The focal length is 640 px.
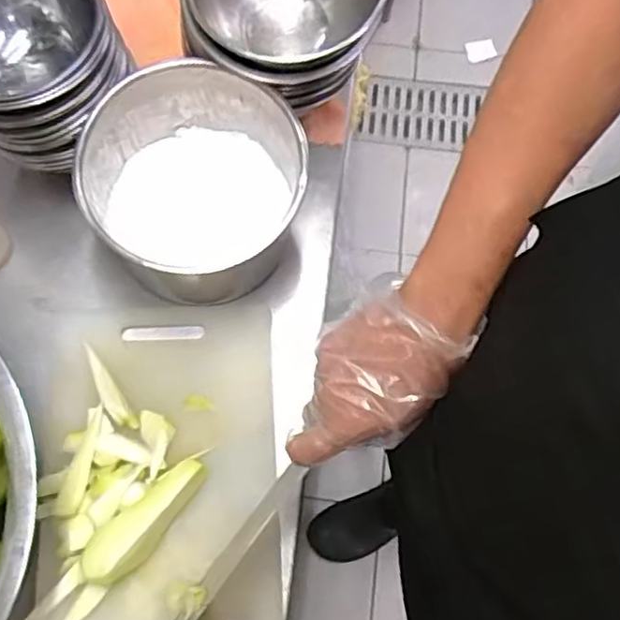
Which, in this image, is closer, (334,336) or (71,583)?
(334,336)

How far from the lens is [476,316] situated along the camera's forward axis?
1.375 ft

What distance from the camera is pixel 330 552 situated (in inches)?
54.85

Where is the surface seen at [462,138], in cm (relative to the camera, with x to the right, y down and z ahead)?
(42.5, -48.2, 189.4)

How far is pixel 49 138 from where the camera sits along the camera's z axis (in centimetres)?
56.6

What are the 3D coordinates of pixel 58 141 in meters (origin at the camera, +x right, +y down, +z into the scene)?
(-0.226, -0.151, 0.572)

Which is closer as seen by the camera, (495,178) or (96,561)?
(495,178)

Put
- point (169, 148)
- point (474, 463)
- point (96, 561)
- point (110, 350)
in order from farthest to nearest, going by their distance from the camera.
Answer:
point (169, 148) > point (110, 350) > point (96, 561) > point (474, 463)

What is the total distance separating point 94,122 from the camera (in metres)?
0.554

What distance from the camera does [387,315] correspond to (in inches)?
17.22

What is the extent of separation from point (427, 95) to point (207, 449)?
5.140 feet

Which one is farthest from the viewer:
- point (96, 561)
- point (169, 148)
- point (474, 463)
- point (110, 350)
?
point (169, 148)

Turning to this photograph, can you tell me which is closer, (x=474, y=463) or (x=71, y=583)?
(x=474, y=463)

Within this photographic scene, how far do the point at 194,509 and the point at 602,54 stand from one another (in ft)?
1.487

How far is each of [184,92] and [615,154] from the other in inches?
16.48

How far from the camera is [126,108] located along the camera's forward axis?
58.6 cm

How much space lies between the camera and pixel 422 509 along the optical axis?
0.510 meters

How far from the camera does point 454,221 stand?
1.412 ft

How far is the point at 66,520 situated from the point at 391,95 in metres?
1.619

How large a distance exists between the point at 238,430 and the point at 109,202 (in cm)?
26.0

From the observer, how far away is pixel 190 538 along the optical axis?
21.79 inches

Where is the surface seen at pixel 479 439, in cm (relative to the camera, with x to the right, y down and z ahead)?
(10.6, 8.2, 40.8)

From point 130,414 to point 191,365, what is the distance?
0.072m
